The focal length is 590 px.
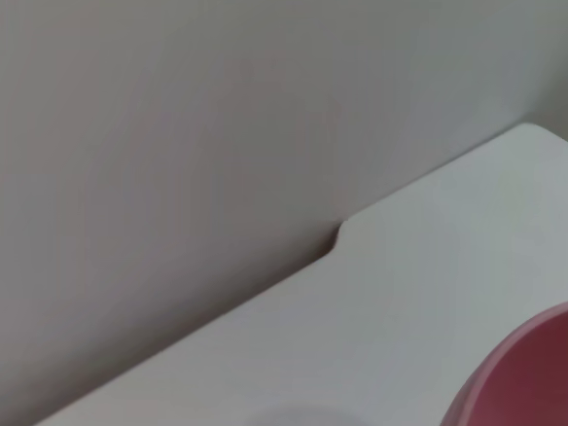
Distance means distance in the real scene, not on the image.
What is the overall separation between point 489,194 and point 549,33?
0.181 meters

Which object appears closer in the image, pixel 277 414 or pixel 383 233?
pixel 277 414

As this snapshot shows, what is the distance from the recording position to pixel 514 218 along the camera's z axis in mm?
599

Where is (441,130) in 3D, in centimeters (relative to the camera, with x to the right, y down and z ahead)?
(15.4, -8.1, 58.7)

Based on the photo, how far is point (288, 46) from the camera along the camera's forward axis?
0.345 m

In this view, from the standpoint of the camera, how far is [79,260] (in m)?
0.327

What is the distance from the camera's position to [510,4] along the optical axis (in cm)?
52.5

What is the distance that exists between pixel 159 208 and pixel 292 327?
0.150 m

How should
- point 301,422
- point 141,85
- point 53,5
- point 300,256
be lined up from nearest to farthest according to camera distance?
point 53,5, point 141,85, point 301,422, point 300,256

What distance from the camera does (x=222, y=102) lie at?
0.333m

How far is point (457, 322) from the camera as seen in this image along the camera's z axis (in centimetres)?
47.4

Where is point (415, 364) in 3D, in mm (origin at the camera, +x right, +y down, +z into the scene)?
(96, 111, 434)

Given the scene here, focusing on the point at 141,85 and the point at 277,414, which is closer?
the point at 141,85

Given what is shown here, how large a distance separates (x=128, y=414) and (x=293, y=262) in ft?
0.677

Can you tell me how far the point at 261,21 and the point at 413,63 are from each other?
0.188 meters

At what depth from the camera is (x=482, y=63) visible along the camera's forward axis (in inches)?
22.06

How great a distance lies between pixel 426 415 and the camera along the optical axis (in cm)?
40.2
